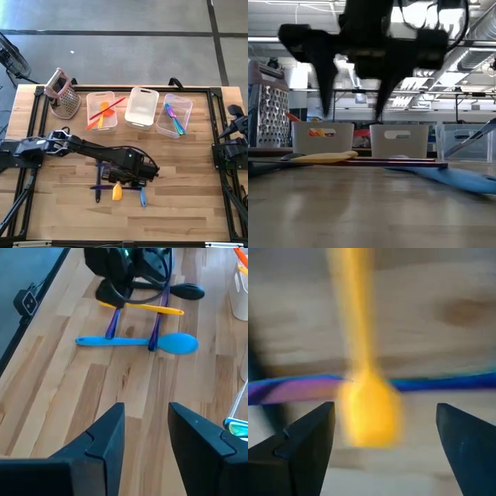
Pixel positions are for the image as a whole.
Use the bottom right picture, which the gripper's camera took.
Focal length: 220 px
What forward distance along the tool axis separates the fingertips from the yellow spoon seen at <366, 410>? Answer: 1.6 in
